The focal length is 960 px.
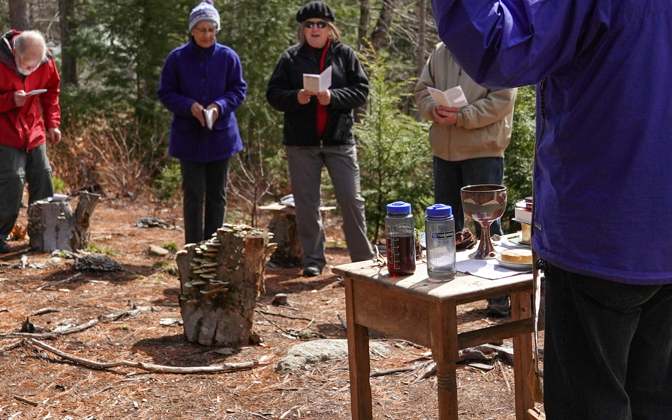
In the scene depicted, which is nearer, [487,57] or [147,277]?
[487,57]

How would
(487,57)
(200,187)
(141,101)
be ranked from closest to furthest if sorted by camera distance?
1. (487,57)
2. (200,187)
3. (141,101)

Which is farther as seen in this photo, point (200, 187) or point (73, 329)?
point (200, 187)

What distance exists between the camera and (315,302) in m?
7.06

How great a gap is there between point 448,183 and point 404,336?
9.98ft

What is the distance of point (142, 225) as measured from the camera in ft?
33.9

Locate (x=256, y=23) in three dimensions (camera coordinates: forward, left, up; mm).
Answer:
(14160, 1196, 2774)

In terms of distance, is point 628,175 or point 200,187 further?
point 200,187

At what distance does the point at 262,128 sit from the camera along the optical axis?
14.1m

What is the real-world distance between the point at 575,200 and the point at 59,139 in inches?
310

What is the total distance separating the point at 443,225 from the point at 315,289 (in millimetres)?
4322

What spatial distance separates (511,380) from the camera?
536 centimetres

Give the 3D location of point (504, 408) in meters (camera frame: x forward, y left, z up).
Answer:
(4.96, -0.84, -1.01)

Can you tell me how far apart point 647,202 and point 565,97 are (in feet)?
1.17

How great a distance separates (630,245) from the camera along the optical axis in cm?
265

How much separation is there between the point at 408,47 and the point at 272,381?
14.8 meters

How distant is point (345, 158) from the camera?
743 centimetres

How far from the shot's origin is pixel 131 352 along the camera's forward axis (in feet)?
18.9

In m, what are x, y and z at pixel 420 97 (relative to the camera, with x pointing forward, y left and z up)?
(6.19, -0.53, 0.72)

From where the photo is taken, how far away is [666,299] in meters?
2.83

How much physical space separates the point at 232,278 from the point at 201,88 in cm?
224

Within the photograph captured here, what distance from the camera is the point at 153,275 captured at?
7830 mm

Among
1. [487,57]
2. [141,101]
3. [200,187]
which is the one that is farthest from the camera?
[141,101]
